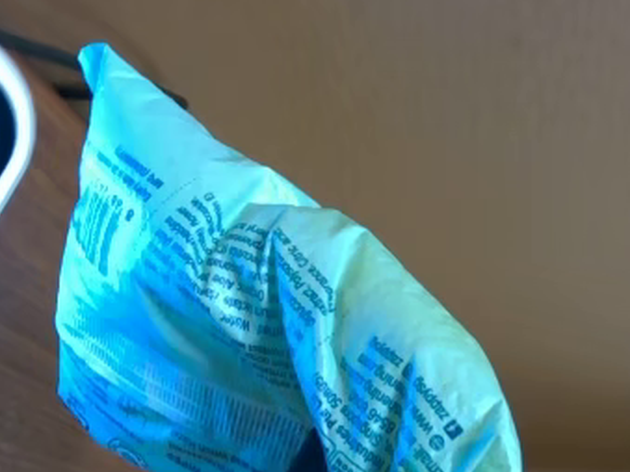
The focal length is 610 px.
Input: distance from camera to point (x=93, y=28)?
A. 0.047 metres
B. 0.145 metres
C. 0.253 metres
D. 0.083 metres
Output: C.
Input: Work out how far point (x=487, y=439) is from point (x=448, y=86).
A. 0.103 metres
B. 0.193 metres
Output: B.
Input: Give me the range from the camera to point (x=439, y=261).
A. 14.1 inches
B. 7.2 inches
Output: A.
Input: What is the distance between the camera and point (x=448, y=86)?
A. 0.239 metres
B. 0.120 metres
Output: A.
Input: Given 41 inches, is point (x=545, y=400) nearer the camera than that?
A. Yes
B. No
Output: A.
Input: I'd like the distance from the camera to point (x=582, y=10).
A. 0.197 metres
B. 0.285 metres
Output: A.
